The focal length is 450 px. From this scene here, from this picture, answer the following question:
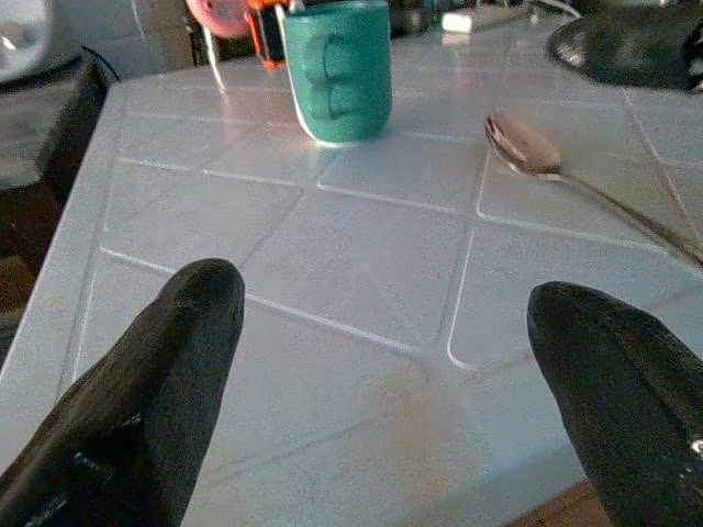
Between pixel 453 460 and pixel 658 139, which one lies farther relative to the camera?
pixel 658 139

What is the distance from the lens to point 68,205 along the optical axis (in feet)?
1.053

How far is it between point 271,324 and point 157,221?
5.47 inches

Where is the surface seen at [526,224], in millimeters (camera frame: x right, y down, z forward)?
(90, -19, 231)

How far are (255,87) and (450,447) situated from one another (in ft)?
1.693

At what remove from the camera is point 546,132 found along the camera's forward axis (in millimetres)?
332

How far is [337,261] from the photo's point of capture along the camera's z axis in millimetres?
221

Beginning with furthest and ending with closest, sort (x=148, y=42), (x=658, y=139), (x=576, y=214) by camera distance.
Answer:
(x=148, y=42)
(x=658, y=139)
(x=576, y=214)

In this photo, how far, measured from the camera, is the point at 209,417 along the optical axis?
0.268ft

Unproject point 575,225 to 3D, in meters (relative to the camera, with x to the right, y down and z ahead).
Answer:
(0.112, -0.018, 0.226)

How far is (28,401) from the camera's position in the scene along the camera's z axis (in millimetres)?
170

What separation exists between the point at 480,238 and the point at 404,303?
6.1 cm

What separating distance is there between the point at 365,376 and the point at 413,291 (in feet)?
0.166

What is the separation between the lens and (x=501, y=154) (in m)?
0.287

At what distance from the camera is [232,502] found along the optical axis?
0.127 meters

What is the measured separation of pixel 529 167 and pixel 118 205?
0.276 m

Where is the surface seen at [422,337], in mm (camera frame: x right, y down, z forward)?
(26, 30, 174)

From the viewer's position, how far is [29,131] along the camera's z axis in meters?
0.486

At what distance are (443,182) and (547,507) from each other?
0.191 meters

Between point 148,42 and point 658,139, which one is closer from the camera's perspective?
point 658,139

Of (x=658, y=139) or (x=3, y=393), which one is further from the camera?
(x=658, y=139)

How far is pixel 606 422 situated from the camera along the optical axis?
0.072 meters

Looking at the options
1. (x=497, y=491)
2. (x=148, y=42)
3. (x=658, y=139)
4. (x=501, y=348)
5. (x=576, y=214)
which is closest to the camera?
(x=497, y=491)
